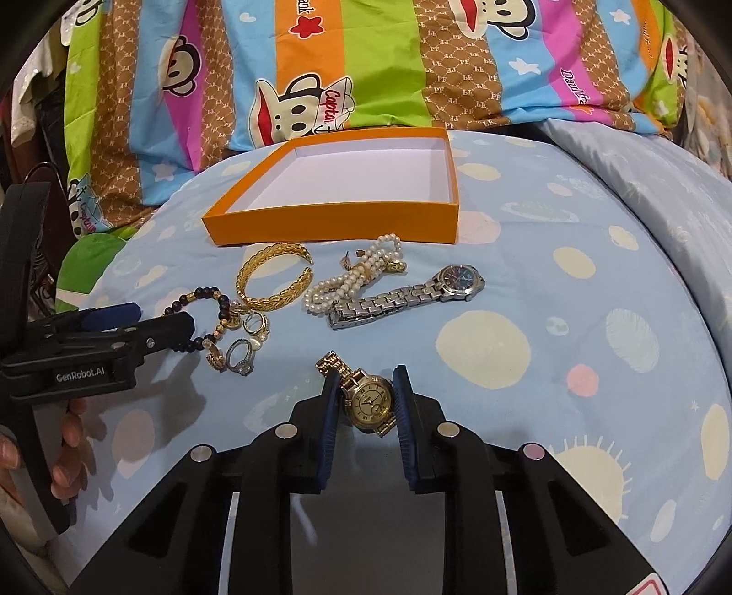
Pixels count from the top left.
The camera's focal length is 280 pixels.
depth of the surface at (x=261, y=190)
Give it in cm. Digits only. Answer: 28.7
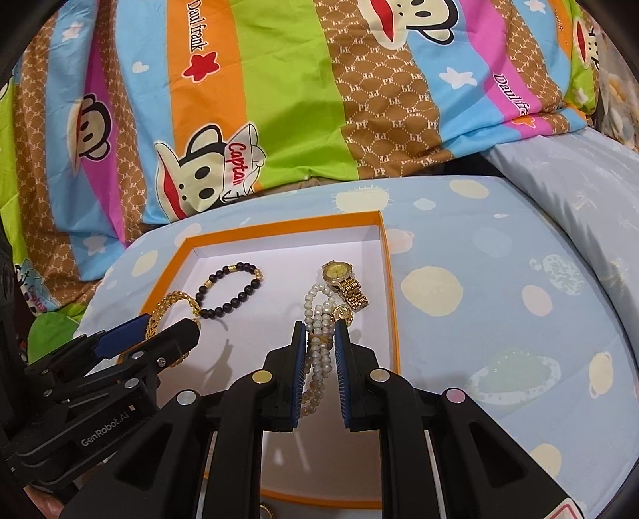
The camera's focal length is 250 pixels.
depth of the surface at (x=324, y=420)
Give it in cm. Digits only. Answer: 12.5
